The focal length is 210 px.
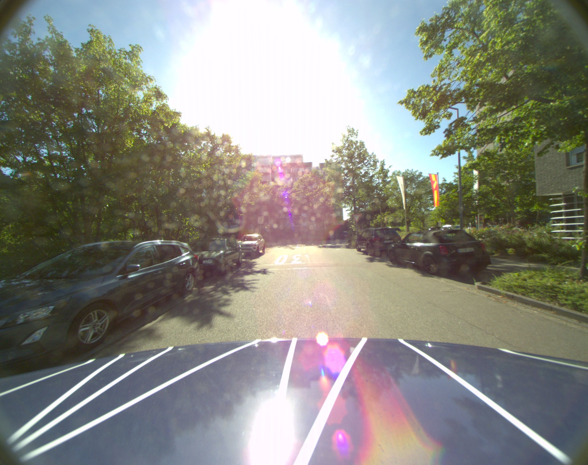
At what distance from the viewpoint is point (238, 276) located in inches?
329

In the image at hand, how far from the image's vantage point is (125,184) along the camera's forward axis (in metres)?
7.35

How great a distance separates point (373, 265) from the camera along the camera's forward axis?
9.48 meters

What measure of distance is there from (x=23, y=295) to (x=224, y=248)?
5.89m

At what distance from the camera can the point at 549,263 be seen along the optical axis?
22.8ft

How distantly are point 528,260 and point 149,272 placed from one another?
11.9 metres

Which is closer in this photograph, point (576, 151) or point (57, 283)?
point (57, 283)

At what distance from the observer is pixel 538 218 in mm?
54454

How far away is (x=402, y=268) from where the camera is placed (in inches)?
339

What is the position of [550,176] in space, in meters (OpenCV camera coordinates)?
(12.36, -2.79, 9.98)

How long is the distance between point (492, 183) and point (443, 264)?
22480 millimetres

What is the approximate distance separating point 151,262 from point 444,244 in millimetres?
8139

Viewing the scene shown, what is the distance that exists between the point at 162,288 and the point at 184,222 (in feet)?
52.7

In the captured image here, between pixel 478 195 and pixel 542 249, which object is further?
pixel 478 195

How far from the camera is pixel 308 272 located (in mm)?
8369

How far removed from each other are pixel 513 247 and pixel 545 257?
3.03 feet

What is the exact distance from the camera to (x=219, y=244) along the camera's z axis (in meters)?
8.88

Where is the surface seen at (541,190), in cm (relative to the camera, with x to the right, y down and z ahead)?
(1237, -221, 1038)

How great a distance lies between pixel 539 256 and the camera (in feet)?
24.8

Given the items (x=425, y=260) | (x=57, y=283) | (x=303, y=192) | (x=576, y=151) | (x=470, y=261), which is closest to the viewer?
(x=57, y=283)

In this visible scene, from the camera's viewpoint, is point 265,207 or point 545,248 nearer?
point 545,248

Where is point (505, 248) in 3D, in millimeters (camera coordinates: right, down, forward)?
(8556, 537, 8394)

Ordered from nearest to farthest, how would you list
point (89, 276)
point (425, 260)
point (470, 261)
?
point (89, 276), point (470, 261), point (425, 260)
